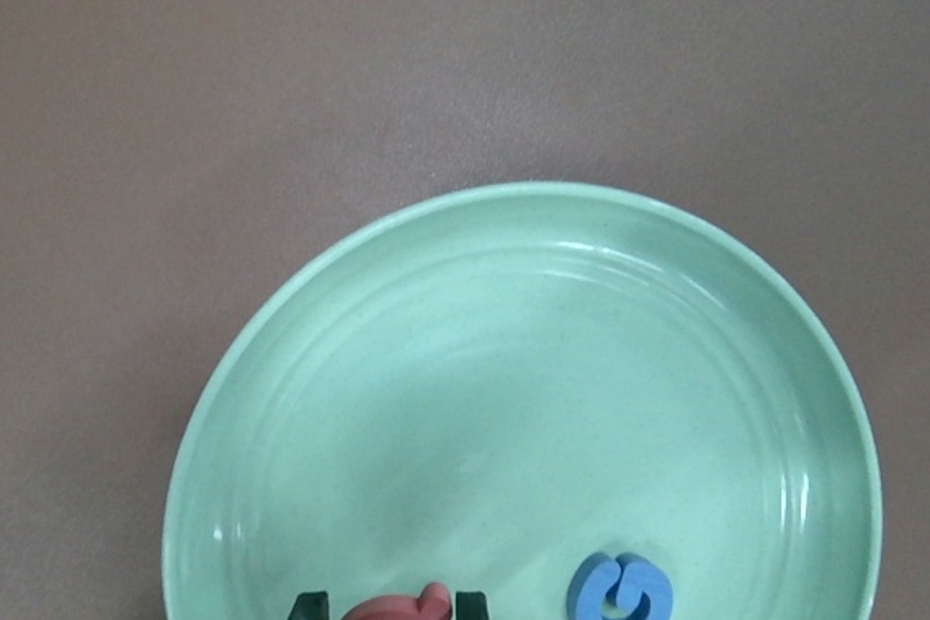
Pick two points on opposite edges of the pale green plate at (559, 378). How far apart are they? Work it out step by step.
Real size ~ 18.9 cm
Edge pixels: (194, 411), (882, 509)
Size in the image = sqrt((882 - 194)**2 + (509 - 411)**2) = 695 px
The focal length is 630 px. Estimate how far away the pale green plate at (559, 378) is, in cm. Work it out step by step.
Depth = focal length * real size / size in the image = 630 * 18.9 / 695 = 17.1 cm
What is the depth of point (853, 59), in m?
0.191
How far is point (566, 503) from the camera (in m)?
0.192
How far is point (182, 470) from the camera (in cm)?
15.6
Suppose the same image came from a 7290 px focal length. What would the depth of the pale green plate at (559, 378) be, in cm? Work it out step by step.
Depth = focal length * real size / size in the image = 7290 * 18.9 / 695 = 198.2 cm
